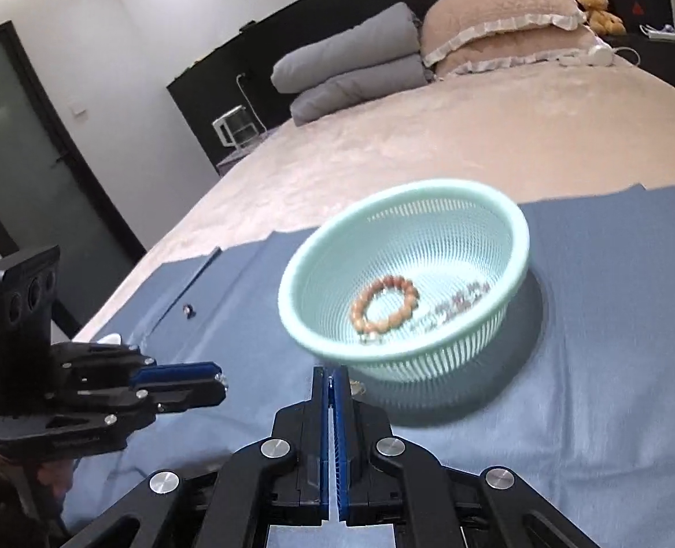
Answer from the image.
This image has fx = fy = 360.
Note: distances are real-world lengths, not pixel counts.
how far pixel [450, 458] from pixel [298, 276]
Roughly is fine.
Approximately 194 mm.
Is it pixel [345, 248] or pixel [277, 195] that's farther from the camera?
Pixel [277, 195].
I'd like the distance from the camera to pixel [108, 239]. Roughly is fine.
Approximately 1567 mm.
Pixel [252, 99] is how far from the camera? Roughly is fine.
Approximately 1732 mm.
Which is nearer to the camera, would you say: pixel [244, 406] or pixel [450, 458]?
Pixel [450, 458].
distance from camera to pixel [298, 276]? Roughly is fine.
Approximately 309 mm.
